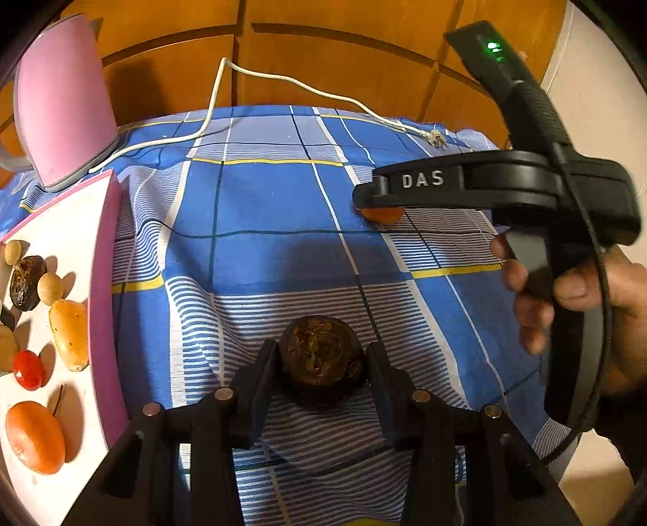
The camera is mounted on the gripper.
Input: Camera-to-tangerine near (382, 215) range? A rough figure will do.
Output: About 19 cm
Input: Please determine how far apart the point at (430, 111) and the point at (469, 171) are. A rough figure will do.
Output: About 53 cm
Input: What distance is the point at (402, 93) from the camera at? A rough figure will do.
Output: About 39 cm
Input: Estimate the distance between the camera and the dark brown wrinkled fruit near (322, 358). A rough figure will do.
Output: About 11 cm
